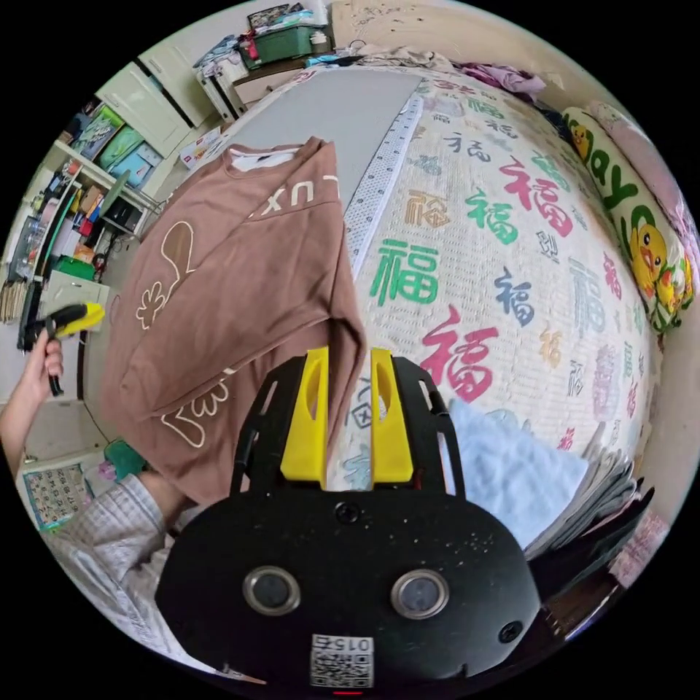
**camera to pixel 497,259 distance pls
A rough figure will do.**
26cm

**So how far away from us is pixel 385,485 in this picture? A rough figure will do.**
6cm

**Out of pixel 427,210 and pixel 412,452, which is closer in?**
Pixel 412,452

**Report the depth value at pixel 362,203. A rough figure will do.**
30cm

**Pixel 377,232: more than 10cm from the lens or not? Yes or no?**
Yes

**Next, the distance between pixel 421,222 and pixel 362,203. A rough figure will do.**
11cm

